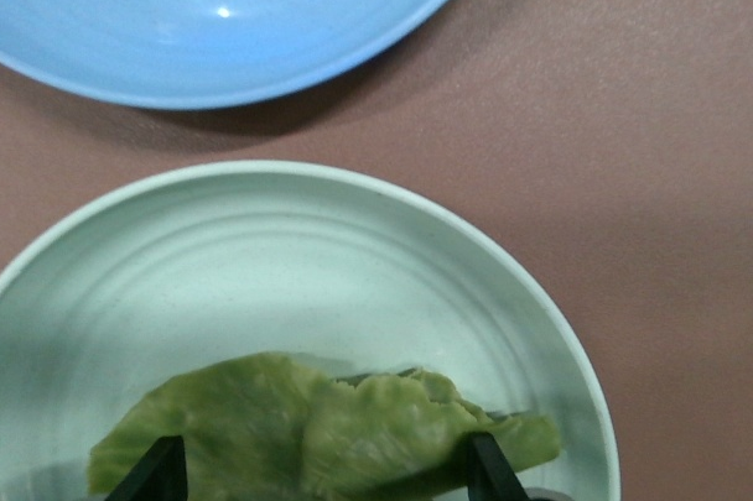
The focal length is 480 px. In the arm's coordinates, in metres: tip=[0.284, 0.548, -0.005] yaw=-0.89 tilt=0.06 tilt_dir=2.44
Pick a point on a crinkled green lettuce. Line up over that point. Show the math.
Crinkled green lettuce: pixel (320, 444)
Spot straight below the gripper: (327, 440)
Offset right in the image ≈ 0.001 m
Offset up in the image ≈ 0.013 m
Image right, in the arm's axes = (cos(yaw), sin(yaw)) = (cos(-0.89), sin(-0.89)) = (0.629, -0.777)
Image up, in the arm's axes = (-sin(yaw), cos(yaw)) = (0.777, 0.629)
Move = offset right * image right + offset up * image up = 0.001 * (0.629, -0.777) + 0.013 * (0.777, 0.629) = (0.011, 0.007) m
Target = tip + move = (0.284, 0.548) + (0.011, 0.007) = (0.295, 0.555) m
Length of the move = sqrt(0.011^2 + 0.007^2) = 0.013 m
Already lined up (within 0.02 m)? 0.013 < 0.02, so yes
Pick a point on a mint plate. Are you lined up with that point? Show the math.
Mint plate: pixel (269, 234)
Spot straight below the gripper: (327, 440)
Offset right in the image ≈ -0.015 m
Offset up in the image ≈ 0.072 m
Image right, in the arm's axes = (cos(yaw), sin(yaw)) = (cos(-0.89), sin(-0.89)) = (0.629, -0.777)
Image up, in the arm's axes = (-sin(yaw), cos(yaw)) = (0.777, 0.629)
Move = offset right * image right + offset up * image up = -0.015 * (0.629, -0.777) + 0.072 * (0.777, 0.629) = (0.047, 0.057) m
Target = tip + move = (0.284, 0.548) + (0.047, 0.057) = (0.331, 0.605) m
Length of the move = sqrt(0.047^2 + 0.057^2) = 0.074 m
Lined up (within 0.02 m)? 0.074 >= 0.02, so no
